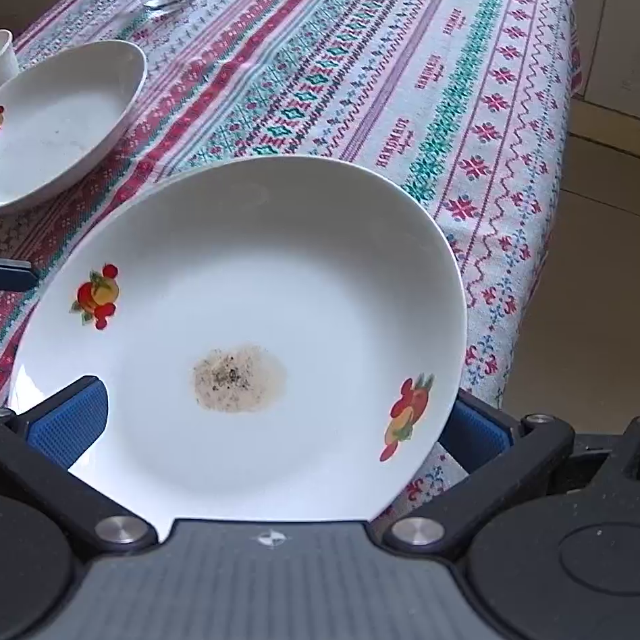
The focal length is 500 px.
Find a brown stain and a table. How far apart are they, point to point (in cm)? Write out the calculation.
Brown stain: pixel (235, 381), depth ≈ 19.9 cm
Table: pixel (356, 62), depth ≈ 31.7 cm
Gap in the image plane ≈ 19.8 cm
Depth gap = 31.7 − 19.9 = 11.8 cm
Straight-line distance = √(gap in the image plane² + depth gap²) = √(19.8² + 11.8²) = 23.0 cm
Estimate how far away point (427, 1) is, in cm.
34.5
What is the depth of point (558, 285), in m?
0.77
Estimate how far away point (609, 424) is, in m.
0.63
